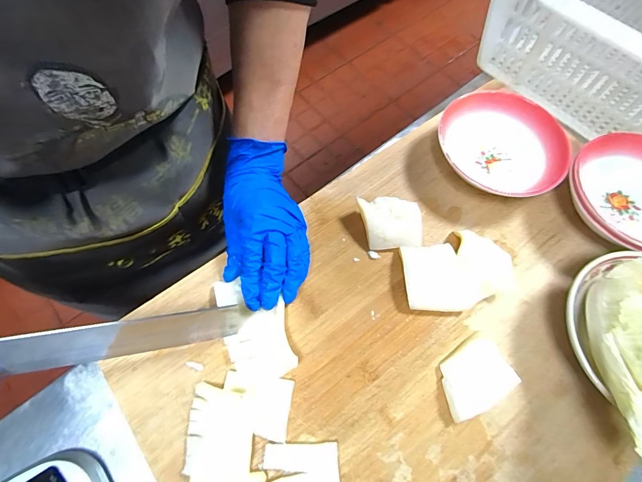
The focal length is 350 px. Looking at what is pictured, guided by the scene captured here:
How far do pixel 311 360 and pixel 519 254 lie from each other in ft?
0.788

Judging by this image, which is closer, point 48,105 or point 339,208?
point 48,105

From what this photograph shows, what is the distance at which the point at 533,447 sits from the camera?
0.960 feet

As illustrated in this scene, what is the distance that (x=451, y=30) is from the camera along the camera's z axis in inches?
62.34

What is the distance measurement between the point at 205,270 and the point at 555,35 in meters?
0.453

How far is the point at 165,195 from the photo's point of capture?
325 mm

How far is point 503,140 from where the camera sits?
0.397 metres

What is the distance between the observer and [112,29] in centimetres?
15.7

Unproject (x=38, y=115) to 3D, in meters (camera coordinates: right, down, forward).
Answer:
(-0.149, -0.066, 0.184)

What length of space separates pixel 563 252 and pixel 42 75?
0.442 m

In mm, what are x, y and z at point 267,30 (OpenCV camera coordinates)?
(-47, -186, 309)

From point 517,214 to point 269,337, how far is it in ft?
0.959

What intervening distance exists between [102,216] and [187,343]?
0.133 m

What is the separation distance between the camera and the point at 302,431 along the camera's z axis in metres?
0.294

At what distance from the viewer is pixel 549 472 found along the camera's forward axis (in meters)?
0.285

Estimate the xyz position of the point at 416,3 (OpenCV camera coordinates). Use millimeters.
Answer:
(445, -1110, 1638)

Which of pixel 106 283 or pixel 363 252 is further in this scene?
pixel 106 283

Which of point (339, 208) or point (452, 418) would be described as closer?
point (452, 418)

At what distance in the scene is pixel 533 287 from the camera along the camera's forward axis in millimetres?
348

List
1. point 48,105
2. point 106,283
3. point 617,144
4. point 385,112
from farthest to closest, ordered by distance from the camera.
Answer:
1. point 385,112
2. point 106,283
3. point 617,144
4. point 48,105

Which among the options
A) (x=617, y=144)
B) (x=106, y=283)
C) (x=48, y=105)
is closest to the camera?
(x=48, y=105)

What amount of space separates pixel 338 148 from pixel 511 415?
1250 mm

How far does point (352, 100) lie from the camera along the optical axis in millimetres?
1486
